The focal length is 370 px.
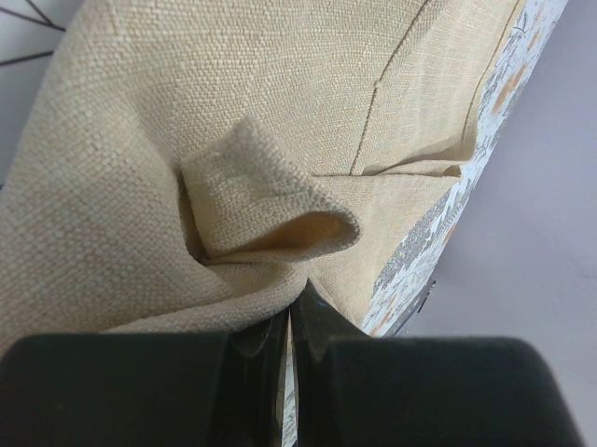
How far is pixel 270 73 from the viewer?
3.80 inches

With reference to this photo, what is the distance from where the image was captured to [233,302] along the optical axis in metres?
0.09

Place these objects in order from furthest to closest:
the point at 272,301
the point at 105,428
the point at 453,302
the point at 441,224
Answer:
the point at 453,302 → the point at 441,224 → the point at 272,301 → the point at 105,428

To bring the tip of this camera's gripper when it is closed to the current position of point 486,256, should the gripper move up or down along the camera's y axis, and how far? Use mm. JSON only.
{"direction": "down", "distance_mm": 30}

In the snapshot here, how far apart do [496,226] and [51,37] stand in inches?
24.06

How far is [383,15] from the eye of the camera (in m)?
0.12

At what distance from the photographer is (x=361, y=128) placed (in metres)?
0.15

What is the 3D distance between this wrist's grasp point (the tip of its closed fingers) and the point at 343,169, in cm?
5.1

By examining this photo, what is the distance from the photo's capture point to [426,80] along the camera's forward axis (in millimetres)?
185

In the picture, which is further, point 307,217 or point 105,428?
point 307,217

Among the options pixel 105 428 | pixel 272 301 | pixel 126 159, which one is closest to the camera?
pixel 105 428

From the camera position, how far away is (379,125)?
0.546ft

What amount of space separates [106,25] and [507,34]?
29.3cm

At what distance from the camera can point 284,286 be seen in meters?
0.10

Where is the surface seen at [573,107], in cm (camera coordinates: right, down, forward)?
(34.3, -14.5, 44.0)

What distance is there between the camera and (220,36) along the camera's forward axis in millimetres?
78

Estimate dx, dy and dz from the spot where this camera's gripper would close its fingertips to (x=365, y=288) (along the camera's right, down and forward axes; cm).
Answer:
(5.4, 2.6, 11.2)

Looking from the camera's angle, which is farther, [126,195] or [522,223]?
[522,223]

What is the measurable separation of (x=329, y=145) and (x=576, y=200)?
0.49m

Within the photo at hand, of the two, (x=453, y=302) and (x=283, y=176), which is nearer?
(x=283, y=176)

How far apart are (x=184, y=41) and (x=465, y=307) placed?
698mm

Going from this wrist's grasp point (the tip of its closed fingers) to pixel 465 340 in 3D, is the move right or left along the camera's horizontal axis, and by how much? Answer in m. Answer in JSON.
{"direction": "right", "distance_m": 0.017}

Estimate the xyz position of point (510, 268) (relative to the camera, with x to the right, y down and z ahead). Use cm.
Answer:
(34.5, 6.6, 56.9)

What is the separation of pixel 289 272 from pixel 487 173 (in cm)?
52.4

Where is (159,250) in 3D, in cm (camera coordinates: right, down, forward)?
(-2.9, 0.5, 7.9)

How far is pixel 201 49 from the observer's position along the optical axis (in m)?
0.08
